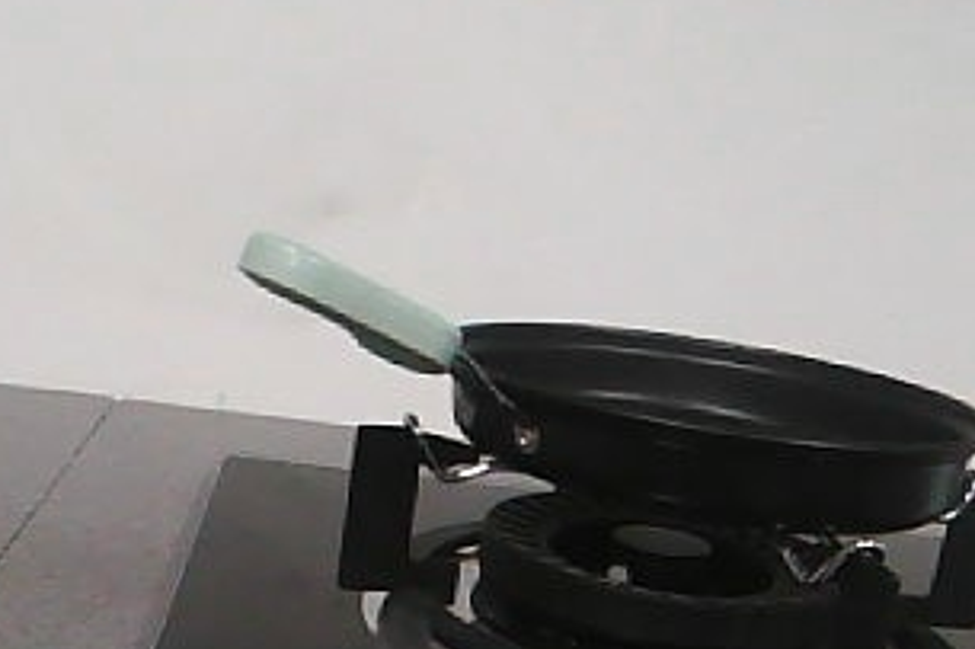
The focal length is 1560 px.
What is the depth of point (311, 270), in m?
0.368
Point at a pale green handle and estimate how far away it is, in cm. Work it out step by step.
Pixel: (407, 334)
Edge pixels: (242, 250), (454, 356)
Size in the image = sqrt((454 - 242)^2 + (356 - 250)^2) = 237 px
Real size: about 6.0 cm
Depth = focal length * real size / size in the image = 1560 * 6.0 / 237 = 39.5 cm
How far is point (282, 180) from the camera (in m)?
0.722
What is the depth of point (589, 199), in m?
0.724
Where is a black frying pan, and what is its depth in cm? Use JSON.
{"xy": [647, 423], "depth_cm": 38.9}
